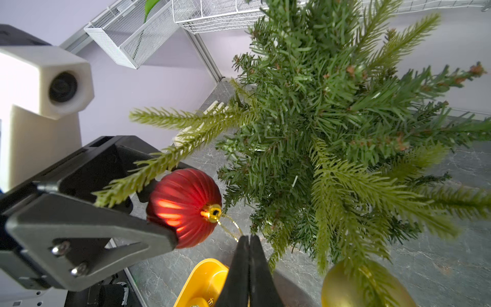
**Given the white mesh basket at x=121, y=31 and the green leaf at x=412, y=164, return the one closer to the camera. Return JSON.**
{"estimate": "green leaf"}

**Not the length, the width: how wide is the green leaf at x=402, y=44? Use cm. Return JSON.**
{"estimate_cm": 1.9}

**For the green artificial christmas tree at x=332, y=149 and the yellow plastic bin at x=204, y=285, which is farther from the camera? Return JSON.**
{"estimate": "yellow plastic bin"}

